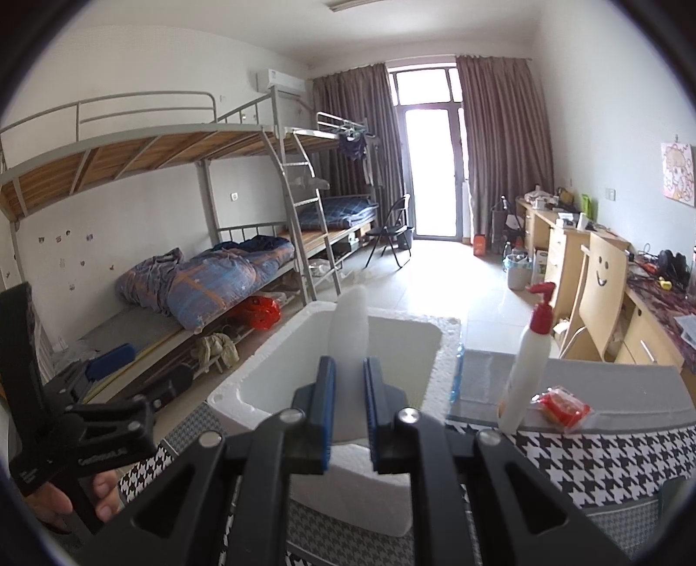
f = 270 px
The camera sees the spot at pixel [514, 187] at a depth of 9.0 feet.
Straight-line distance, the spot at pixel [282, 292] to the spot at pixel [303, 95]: 9.9 feet.
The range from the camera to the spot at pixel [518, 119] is 7.5 feet.
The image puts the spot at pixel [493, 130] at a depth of 8.3 feet.
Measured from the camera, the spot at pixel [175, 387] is 0.4 feet away.
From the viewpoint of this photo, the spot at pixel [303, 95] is 10.0 feet away.
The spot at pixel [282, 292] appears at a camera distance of 7.5 feet.
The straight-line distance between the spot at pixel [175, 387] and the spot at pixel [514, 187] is 12.3 feet.
